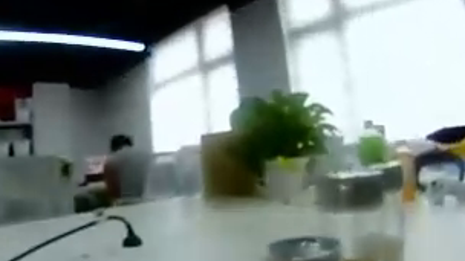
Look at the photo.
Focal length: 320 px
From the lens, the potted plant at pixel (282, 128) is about 40.2 in away.
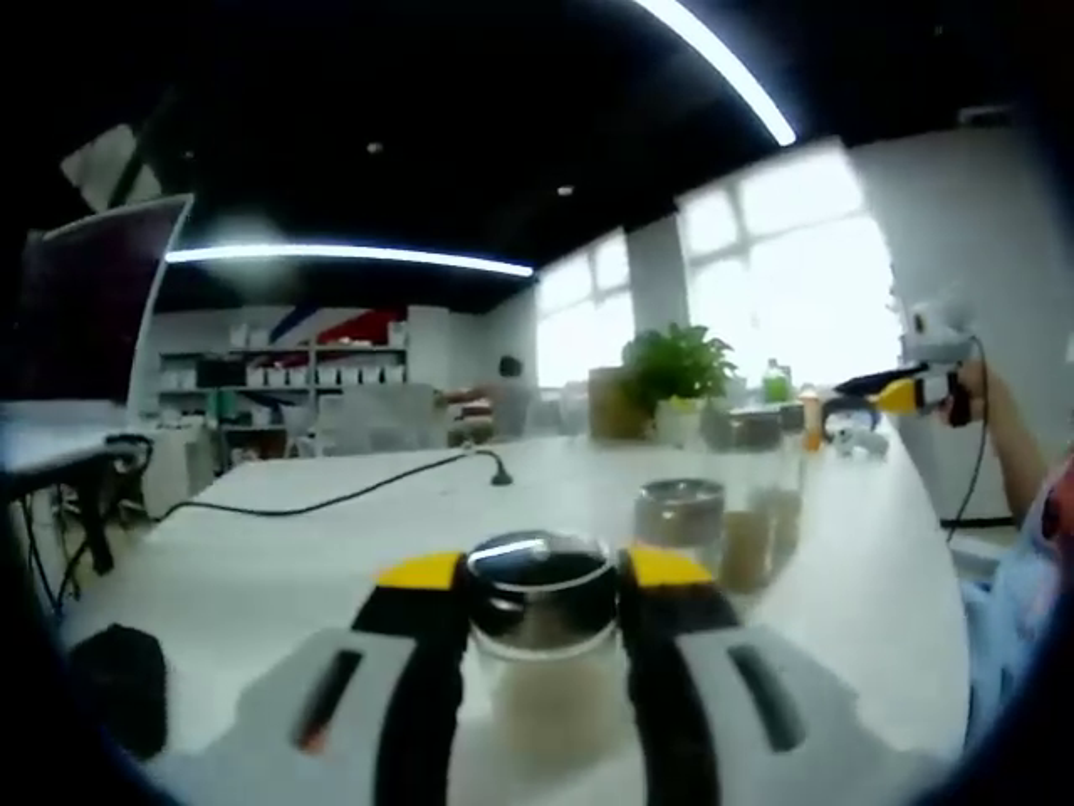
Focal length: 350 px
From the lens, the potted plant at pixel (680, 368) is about 38.1 in away.
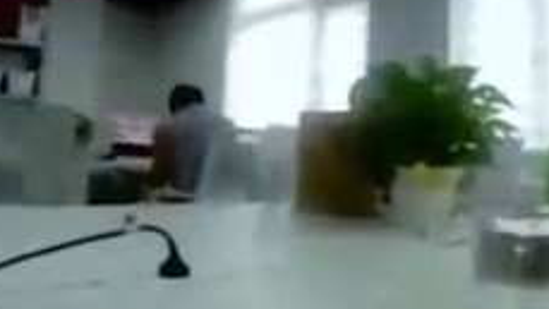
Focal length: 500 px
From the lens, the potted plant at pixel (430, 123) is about 41.0 in away.
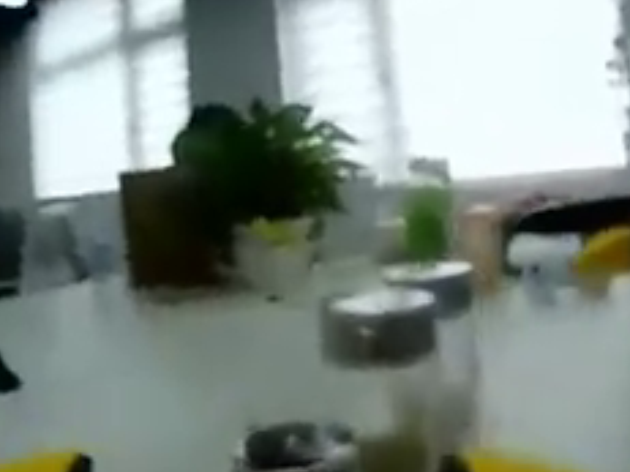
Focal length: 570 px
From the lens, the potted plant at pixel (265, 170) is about 42.1 in away.
